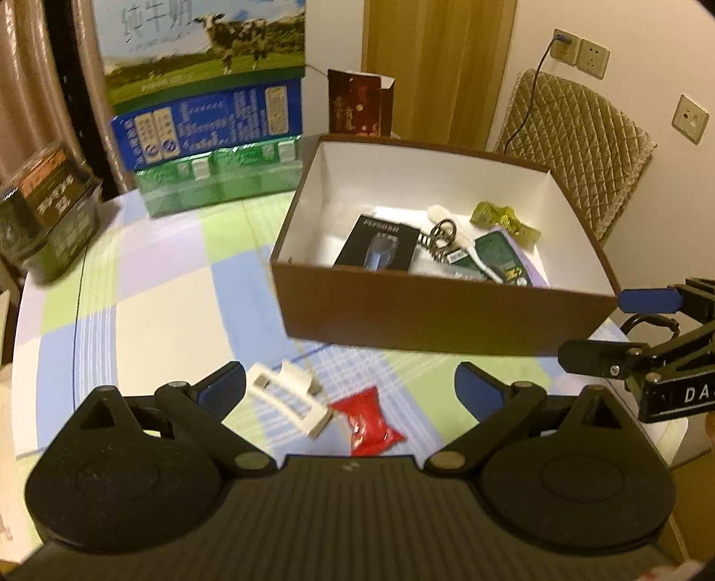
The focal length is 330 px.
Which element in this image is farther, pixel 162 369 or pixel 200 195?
pixel 200 195

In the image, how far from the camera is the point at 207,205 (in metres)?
0.478

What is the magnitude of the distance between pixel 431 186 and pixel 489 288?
246mm

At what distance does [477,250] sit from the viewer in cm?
40.8

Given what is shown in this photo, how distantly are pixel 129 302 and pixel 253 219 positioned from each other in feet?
0.695

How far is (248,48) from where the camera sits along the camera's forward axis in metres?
0.315

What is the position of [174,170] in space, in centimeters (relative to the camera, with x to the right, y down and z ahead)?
(-25.3, -16.5, 40.6)

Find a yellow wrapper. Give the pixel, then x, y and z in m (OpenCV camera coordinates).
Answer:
[505,219], at (0.213, -0.093, 0.425)

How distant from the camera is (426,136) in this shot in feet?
2.628

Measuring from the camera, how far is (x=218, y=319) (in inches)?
13.99

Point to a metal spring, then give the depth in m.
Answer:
[440, 238], 0.436 m

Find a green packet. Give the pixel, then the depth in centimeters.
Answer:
(502, 259), 38.7 centimeters

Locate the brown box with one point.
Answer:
(447, 313)

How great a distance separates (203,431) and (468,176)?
17.79 inches

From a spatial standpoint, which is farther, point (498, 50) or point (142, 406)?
point (498, 50)

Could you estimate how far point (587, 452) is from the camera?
0.172 feet

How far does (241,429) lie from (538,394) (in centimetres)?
27.1

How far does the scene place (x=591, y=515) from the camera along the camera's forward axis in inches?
1.42

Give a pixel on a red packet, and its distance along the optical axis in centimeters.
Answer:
[368,423], 26.6 centimeters

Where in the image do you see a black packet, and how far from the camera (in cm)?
(380, 246), 37.5 cm

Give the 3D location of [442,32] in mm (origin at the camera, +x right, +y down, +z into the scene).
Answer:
(206, -580, 581)

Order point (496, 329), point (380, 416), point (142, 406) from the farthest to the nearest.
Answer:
point (496, 329) > point (380, 416) > point (142, 406)

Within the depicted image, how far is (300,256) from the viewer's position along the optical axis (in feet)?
1.194
